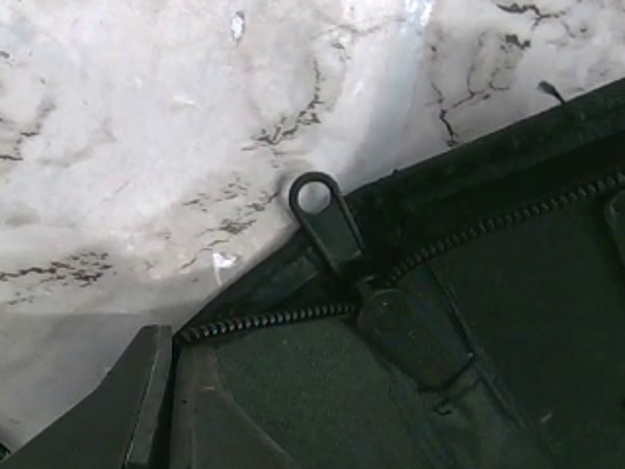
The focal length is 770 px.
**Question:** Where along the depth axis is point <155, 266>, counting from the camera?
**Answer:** Somewhere near 14.6 cm.

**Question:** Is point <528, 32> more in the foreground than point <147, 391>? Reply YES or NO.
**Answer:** NO

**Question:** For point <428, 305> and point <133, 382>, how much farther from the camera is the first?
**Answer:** by 5.4 cm

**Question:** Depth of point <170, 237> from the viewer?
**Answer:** That's 14.6 cm.

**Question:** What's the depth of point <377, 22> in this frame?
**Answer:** Somewhere near 15.4 cm.

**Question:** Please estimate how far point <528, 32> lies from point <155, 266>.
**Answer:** About 9.4 cm.

